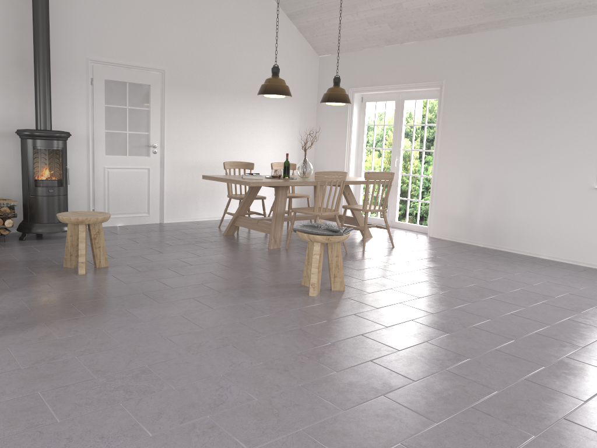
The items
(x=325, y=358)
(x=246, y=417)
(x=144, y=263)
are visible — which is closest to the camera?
(x=246, y=417)

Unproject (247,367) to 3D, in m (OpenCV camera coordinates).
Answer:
(-0.26, 0.74, 2.66)

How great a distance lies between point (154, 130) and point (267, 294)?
151 inches

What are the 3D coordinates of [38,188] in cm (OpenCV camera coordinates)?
(-280, -38, 558)

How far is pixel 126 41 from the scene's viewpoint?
6518mm

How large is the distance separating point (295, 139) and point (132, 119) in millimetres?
2759

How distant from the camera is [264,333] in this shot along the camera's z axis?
3153mm

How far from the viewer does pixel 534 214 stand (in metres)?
5.99

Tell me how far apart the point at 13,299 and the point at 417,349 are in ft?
8.94

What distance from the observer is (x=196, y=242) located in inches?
233

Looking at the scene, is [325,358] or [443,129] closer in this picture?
[325,358]

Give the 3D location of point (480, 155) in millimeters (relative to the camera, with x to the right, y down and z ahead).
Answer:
(2279, -857, 6467)

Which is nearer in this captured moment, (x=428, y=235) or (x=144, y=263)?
(x=144, y=263)

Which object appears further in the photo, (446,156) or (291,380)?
(446,156)

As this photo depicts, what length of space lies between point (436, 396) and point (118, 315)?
204 cm

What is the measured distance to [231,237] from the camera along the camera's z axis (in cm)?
632

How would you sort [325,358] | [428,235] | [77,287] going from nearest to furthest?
[325,358], [77,287], [428,235]

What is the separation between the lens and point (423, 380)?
102 inches

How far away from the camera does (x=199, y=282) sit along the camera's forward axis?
4.24m

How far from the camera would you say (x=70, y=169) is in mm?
6303

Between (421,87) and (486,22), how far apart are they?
120cm

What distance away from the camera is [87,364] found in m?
2.61

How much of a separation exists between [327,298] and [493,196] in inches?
133
